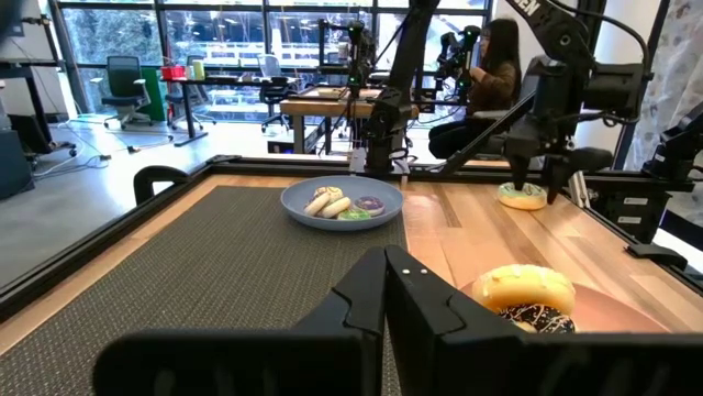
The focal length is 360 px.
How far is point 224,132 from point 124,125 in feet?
4.911

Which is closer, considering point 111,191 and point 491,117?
point 491,117

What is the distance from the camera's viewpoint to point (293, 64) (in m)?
4.211

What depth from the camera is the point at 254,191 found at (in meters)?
0.683

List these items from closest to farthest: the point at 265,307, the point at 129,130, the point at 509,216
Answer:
1. the point at 265,307
2. the point at 509,216
3. the point at 129,130

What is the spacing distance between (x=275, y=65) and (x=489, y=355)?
437.4cm

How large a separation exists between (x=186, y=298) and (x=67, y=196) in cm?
346.7

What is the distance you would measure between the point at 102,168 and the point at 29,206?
39.79 inches

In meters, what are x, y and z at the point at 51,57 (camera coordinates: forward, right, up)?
(4.077, -3.507, 1.665)

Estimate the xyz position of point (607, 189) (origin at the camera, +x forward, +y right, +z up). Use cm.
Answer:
(75.8, 54.5, 2.6)

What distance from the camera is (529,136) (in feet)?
1.854

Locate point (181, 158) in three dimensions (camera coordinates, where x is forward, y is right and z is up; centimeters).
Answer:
(356.5, -173.4, 43.1)

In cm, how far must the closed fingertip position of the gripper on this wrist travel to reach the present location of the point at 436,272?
34.6

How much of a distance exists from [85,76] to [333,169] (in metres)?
5.291

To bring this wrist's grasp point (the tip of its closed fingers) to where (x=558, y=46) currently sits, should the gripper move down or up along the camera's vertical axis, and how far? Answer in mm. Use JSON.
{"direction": "up", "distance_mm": 249}

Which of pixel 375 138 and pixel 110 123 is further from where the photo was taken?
pixel 110 123

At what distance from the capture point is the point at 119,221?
0.518 meters

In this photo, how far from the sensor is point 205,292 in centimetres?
38.5

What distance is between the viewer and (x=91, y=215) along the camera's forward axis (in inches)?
104.70

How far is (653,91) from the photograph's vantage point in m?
2.737

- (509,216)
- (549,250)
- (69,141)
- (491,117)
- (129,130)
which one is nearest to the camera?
(549,250)

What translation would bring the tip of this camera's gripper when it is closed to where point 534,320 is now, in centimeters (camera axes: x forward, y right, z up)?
(16.5, 12.9, -7.3)

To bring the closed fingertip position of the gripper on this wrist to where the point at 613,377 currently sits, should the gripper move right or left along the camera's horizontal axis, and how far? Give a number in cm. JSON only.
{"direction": "right", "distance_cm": 1.7}

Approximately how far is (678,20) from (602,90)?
3.002 metres

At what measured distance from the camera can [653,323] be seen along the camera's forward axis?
0.315 meters

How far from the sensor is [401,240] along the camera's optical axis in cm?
51.4

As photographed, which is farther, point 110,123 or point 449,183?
point 110,123
